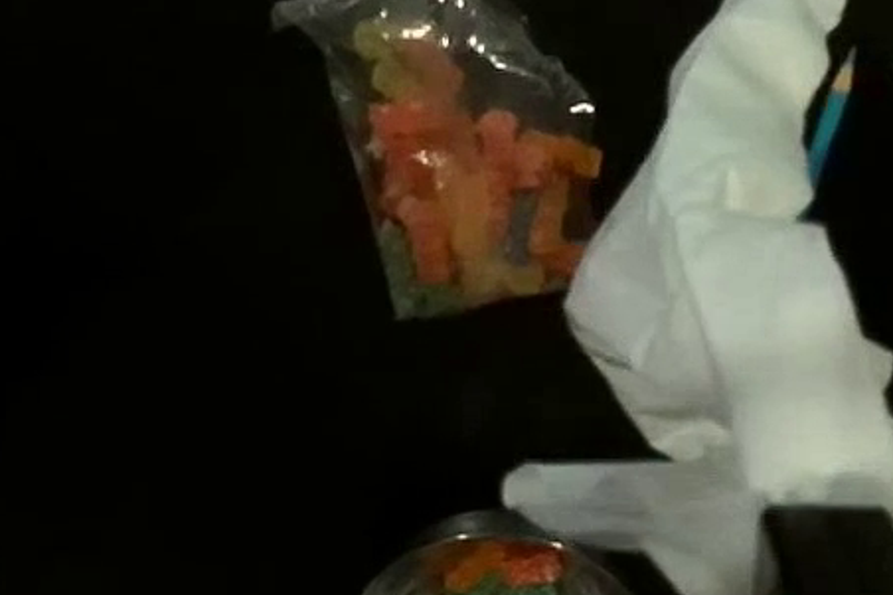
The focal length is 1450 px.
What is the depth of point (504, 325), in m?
0.545
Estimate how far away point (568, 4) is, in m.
0.490
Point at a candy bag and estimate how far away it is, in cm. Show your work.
Position in the image: (469, 111)
Edge pixels: (358, 171), (573, 80)
Apparent size = sqrt((573 - 358)**2 + (171 - 80)**2) = 233 px
True size ~ 8.1 cm
Depth = focal length * true size / apparent size = 1450 * 8.1 / 233 = 50.4 cm
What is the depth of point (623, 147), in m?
0.512
